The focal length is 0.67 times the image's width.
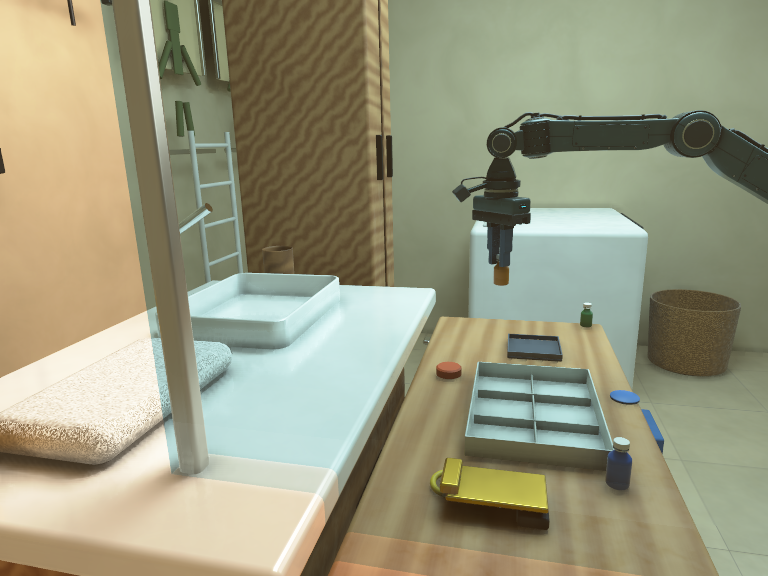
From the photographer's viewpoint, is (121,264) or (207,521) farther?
(121,264)

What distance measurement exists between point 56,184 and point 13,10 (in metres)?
0.631

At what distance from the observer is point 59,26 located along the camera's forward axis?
2.125m

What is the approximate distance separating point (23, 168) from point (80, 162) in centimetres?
28.2

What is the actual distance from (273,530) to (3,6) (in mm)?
2223

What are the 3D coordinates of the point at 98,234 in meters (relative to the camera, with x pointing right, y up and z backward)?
(-1.279, 0.240, -2.365)

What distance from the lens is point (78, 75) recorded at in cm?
222.6

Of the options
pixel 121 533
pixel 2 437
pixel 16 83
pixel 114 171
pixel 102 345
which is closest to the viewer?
pixel 121 533

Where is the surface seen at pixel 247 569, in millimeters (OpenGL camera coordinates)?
(-131, -270, -507)

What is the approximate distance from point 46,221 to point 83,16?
0.901 m

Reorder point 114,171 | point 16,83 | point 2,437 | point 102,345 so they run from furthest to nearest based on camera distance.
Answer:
point 114,171, point 16,83, point 102,345, point 2,437

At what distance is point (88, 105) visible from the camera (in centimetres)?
228.4

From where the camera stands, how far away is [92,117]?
7.572 ft

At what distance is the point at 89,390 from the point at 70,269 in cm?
172.1

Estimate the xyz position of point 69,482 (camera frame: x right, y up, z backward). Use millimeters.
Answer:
(-384, -238, -645)

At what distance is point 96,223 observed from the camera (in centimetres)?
235.2

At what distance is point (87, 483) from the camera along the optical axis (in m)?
0.642

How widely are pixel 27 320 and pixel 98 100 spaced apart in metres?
1.008

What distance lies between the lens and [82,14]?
87.99 inches

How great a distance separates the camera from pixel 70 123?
2195 mm

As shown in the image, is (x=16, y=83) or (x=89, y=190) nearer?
(x=16, y=83)

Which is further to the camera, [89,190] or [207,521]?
[89,190]

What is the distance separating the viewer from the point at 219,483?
635 millimetres
